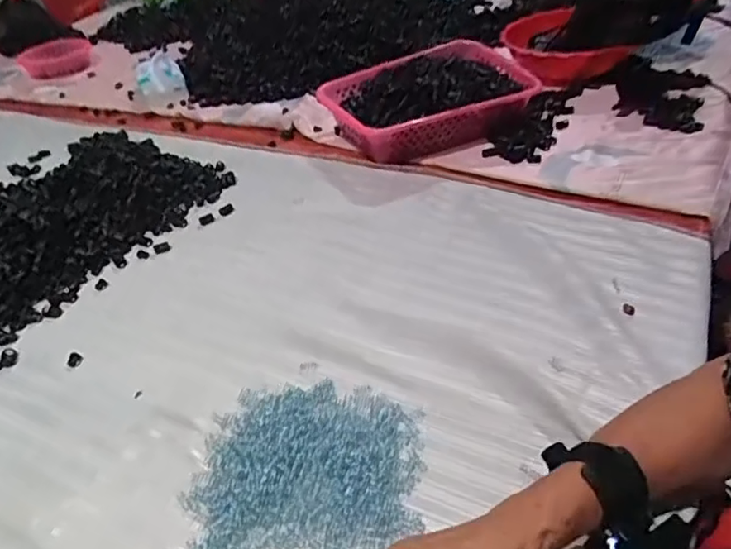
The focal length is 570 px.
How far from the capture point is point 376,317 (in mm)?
577

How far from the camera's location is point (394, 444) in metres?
0.467

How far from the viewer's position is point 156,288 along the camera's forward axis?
67.1 centimetres

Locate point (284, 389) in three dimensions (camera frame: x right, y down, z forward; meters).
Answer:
(-0.075, 0.106, 0.520)

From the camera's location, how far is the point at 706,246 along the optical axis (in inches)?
25.93

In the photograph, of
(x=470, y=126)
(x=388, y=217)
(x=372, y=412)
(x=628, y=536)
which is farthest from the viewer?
(x=470, y=126)

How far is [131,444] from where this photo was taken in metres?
0.494

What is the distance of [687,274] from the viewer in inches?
24.32

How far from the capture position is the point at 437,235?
70.5 centimetres

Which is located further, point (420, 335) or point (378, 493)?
point (420, 335)

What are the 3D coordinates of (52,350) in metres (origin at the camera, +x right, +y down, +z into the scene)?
(-0.327, 0.080, 0.592)

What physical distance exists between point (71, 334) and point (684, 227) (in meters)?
0.718

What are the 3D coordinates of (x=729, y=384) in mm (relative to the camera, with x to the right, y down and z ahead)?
(234, 71, 364)

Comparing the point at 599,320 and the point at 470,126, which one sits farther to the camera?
the point at 470,126

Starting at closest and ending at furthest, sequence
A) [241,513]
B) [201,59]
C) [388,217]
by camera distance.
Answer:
1. [241,513]
2. [388,217]
3. [201,59]

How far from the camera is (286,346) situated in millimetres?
569

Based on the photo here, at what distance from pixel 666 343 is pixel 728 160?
428mm

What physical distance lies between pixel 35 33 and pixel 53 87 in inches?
13.27

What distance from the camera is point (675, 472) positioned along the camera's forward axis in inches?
14.57

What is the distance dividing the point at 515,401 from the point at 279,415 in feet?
0.680

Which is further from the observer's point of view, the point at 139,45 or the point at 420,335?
the point at 139,45

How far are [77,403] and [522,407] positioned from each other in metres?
0.412

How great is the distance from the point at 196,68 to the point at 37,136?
0.333 metres
